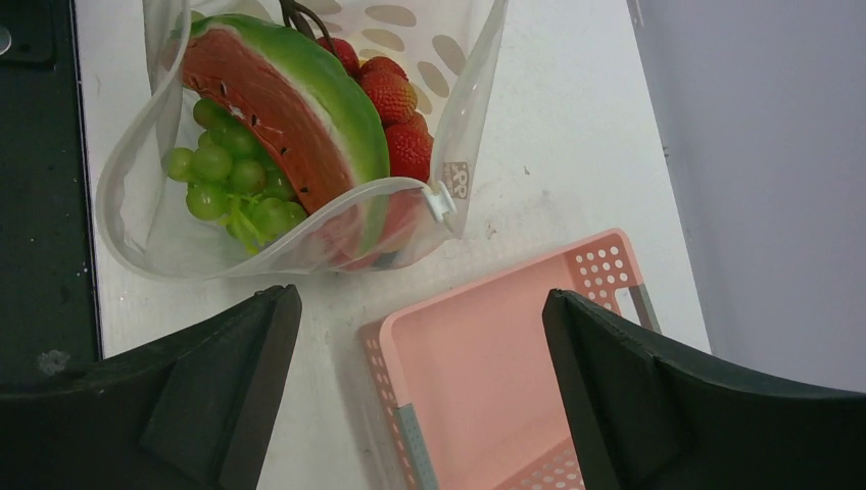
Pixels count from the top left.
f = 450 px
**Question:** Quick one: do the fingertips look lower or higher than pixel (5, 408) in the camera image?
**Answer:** Higher.

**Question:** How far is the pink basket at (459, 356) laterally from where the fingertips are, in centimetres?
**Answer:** 3.2 centimetres right.

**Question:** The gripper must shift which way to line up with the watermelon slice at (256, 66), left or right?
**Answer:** Left.

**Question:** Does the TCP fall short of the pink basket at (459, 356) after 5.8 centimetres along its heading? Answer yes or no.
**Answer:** Yes.

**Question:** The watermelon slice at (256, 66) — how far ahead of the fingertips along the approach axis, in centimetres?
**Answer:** 11.4 centimetres.

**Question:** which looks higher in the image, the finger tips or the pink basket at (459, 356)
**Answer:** The finger tips.

